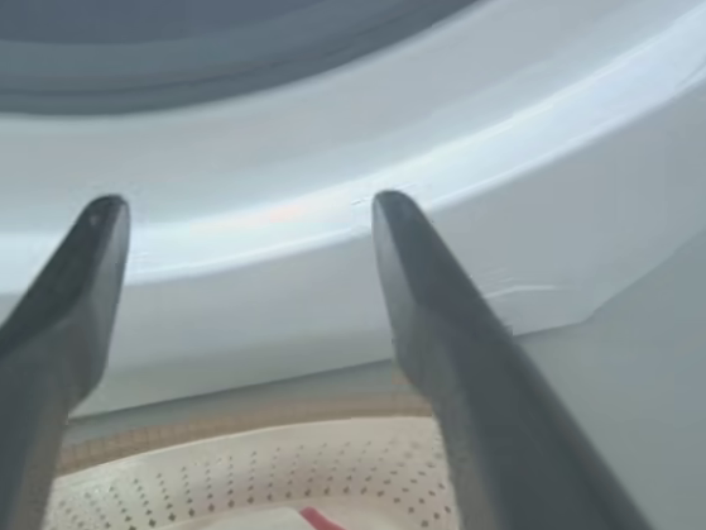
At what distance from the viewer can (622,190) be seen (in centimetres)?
30.7

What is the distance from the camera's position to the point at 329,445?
36.6 centimetres

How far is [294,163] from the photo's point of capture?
25.1cm

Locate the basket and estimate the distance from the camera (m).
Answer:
[244, 483], 0.394 m

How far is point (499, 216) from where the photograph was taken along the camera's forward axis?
296mm

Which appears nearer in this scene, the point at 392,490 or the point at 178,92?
the point at 178,92

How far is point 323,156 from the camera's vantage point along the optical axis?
9.91 inches

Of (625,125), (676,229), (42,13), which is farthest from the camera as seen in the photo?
(676,229)

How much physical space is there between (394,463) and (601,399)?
0.22m

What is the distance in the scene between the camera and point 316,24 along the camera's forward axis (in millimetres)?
185

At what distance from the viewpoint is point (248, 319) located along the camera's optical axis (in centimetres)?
33.0

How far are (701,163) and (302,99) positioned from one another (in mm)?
198

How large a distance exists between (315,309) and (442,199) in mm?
106

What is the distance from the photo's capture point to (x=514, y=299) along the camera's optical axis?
0.42m

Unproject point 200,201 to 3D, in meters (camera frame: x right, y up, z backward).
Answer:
(-0.064, 0.026, -0.254)

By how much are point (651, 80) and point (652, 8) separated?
0.03 meters

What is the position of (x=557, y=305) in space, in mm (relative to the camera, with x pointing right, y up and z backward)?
(138, -26, -460)

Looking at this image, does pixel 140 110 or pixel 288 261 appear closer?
pixel 140 110
